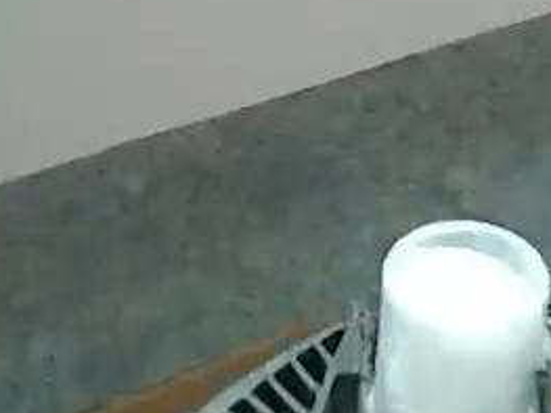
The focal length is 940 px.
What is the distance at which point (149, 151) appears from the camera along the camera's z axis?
0.516 meters

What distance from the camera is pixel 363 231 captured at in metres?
0.462

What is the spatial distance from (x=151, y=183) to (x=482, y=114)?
0.600 feet

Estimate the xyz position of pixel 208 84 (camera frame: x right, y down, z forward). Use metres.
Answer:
(-0.036, -0.065, 0.519)

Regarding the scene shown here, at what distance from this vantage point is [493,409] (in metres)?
0.117

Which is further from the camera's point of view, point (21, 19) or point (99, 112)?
point (99, 112)

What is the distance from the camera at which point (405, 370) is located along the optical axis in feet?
0.387

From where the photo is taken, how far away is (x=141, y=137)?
524 mm

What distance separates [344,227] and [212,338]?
3.45 inches

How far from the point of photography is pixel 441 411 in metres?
0.118

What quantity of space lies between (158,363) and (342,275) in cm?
9.1

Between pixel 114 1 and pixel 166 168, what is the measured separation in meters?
0.090

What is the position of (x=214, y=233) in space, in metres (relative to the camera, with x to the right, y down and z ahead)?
(-0.029, 0.013, 0.470)

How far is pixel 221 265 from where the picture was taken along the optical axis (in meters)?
0.455

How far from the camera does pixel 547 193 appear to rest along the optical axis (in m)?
0.469

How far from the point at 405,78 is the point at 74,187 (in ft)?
0.633

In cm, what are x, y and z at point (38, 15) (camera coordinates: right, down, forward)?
(-10.8, -8.8, 45.8)

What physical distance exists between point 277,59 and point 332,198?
0.304 feet

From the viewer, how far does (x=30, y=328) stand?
1.441ft
